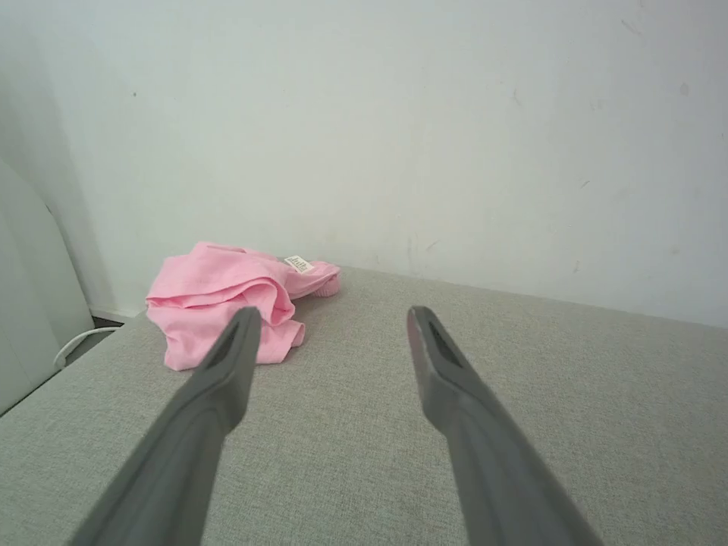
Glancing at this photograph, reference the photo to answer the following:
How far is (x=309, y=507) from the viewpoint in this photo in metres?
0.223

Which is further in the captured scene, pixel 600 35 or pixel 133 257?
pixel 133 257

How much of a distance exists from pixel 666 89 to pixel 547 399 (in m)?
0.446

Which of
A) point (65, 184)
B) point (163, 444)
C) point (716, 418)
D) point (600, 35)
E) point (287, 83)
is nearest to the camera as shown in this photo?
point (163, 444)

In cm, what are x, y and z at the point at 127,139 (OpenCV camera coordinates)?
(-46.0, -25.8, 69.7)

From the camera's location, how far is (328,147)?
2.014 ft

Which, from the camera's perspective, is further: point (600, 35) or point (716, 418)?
point (600, 35)

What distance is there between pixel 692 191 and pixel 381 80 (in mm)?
461

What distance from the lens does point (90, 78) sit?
0.655 meters

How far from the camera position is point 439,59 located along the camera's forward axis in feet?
1.705

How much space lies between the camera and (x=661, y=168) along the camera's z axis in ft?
1.695

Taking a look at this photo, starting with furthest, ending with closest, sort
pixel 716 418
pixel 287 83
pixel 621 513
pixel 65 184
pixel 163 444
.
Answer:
pixel 65 184, pixel 287 83, pixel 716 418, pixel 621 513, pixel 163 444

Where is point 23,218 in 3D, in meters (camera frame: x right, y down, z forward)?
(-0.688, -0.110, 0.708)

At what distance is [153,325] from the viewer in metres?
0.394

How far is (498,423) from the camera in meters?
0.068

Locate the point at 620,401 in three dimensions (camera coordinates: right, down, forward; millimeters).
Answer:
(203, 102, 304)

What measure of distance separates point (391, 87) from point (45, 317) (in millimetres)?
849

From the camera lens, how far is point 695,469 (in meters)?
0.251

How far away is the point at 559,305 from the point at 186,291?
0.413m

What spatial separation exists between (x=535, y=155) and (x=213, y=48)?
1.727ft

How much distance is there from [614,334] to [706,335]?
122 millimetres

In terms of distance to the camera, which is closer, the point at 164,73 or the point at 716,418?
the point at 716,418

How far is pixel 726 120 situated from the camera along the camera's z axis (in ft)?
1.551
